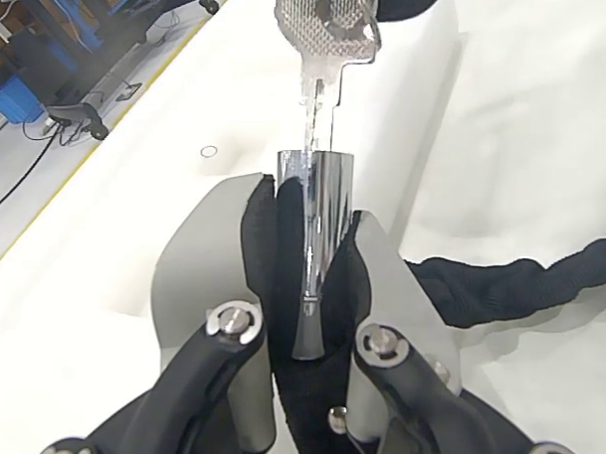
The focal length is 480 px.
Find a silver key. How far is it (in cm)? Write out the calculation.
Location: (327, 23)
Endpoints: (298, 50), (380, 44)
Size in pixels = √((380 - 298)² + (50 - 44)²) = 82 px
Physical size ≈ 1.9 cm
Depth = focal length · physical size / size in pixels = 480 · 1.9 / 82 = 11.1 cm
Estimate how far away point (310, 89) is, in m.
0.115
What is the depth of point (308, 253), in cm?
11.2
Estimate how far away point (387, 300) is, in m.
0.097
